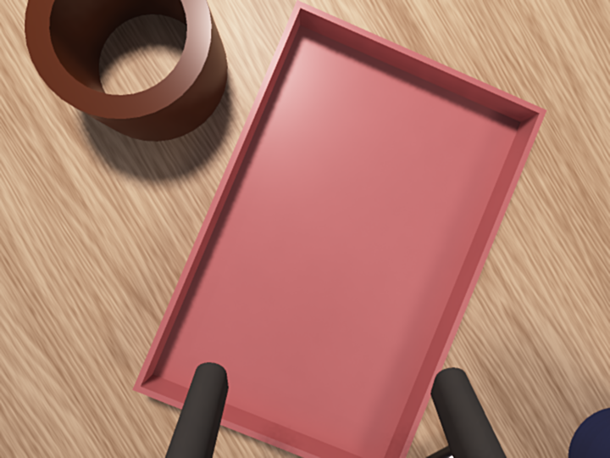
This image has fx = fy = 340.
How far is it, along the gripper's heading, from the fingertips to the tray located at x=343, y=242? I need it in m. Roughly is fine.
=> 0.13 metres.
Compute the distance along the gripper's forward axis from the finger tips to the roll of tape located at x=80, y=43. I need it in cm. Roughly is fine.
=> 17 centimetres.
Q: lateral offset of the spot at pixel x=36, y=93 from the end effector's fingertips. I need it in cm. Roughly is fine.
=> 20 centimetres left.
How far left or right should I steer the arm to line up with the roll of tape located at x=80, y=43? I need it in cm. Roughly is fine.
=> 15 centimetres left.
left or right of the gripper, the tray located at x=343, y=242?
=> Right.
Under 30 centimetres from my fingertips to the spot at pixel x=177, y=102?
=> Yep.
